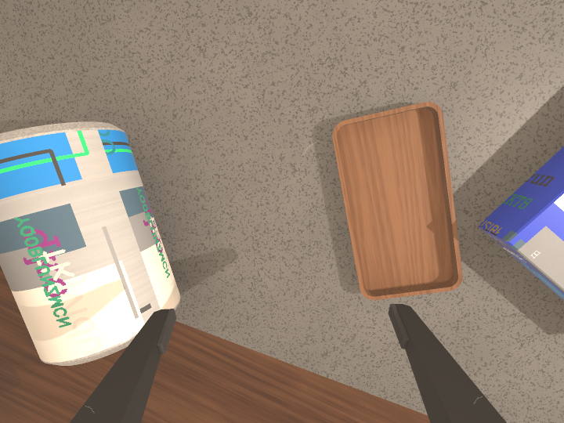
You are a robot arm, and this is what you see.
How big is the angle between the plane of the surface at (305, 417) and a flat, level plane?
0 deg
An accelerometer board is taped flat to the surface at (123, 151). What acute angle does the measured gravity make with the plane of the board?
7 deg
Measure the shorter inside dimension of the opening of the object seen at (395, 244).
0.052 m
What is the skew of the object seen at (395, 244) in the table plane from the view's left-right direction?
78 deg
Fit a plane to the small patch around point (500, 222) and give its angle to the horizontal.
90 deg
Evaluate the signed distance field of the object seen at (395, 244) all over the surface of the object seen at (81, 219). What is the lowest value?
0.105 m
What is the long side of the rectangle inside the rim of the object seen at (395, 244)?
0.100 m
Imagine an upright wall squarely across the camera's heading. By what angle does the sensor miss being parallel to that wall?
76 deg
